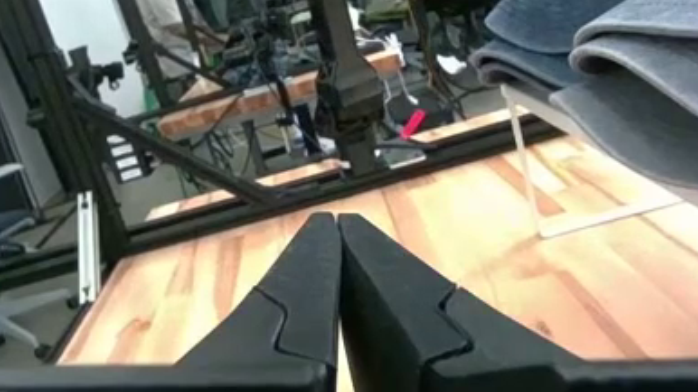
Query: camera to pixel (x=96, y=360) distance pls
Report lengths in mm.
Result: 578 millimetres
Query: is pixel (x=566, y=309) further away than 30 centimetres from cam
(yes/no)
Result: yes
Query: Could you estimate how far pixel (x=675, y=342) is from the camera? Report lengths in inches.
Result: 16 inches
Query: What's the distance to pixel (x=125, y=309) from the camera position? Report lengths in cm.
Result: 66 centimetres
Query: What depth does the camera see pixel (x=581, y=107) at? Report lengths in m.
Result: 0.30 metres
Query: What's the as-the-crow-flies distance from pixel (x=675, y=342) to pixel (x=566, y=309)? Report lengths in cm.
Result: 8 centimetres
